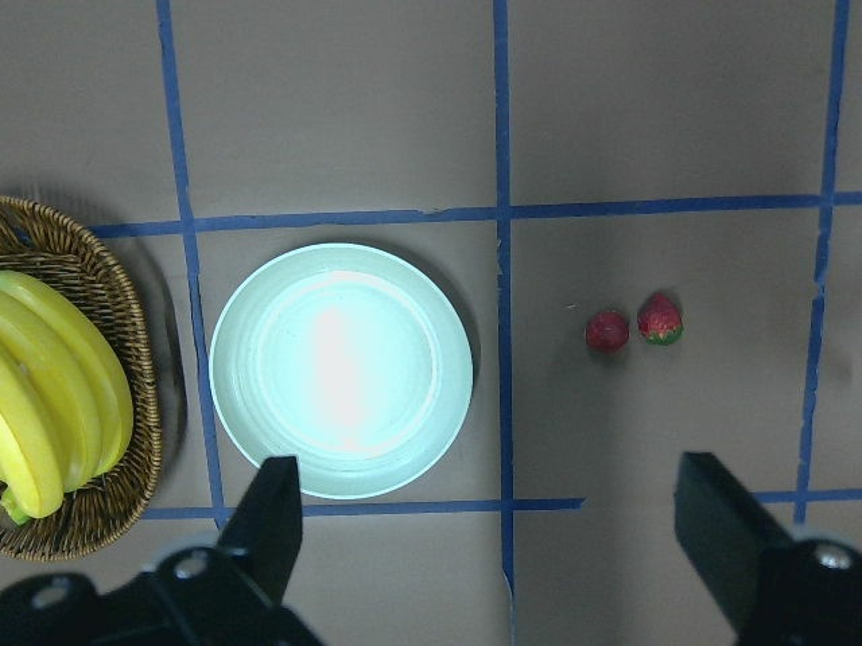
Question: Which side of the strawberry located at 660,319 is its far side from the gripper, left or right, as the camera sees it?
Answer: Right

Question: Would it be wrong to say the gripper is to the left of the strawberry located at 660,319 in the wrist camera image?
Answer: No

